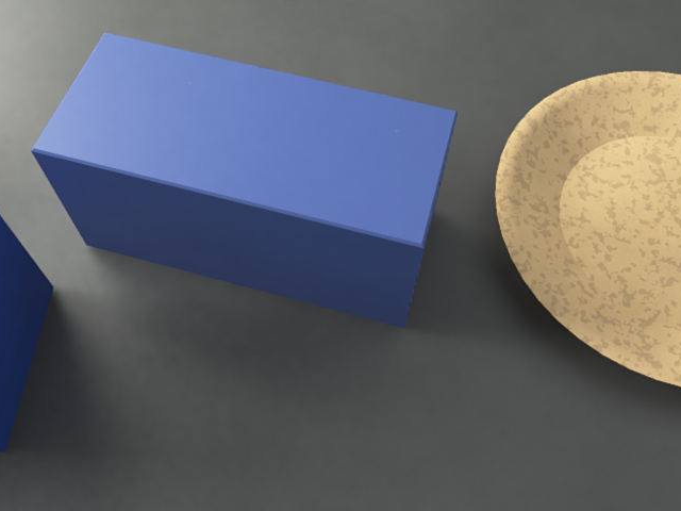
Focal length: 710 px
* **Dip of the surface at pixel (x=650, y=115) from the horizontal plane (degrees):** 23
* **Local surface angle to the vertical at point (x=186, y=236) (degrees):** 0
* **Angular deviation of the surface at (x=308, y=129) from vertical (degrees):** 90
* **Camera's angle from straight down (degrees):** 29
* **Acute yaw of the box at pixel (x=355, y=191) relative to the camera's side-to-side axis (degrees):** 16
